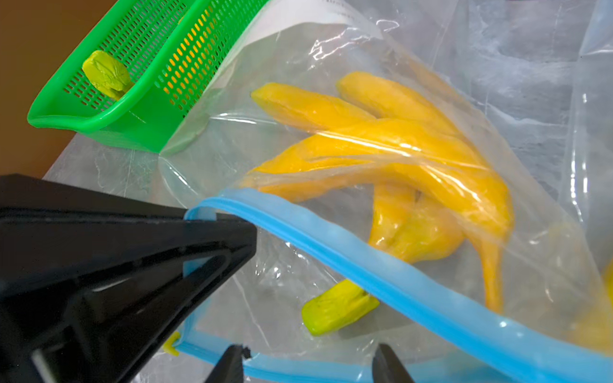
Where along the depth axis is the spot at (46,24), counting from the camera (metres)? 0.569 metres
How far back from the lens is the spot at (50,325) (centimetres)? 8.7 centimetres
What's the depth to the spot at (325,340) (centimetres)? 20.2 centimetres
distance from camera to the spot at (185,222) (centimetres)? 11.5 centimetres
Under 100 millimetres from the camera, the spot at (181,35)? no
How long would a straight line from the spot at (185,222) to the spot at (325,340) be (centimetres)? 12.9 centimetres
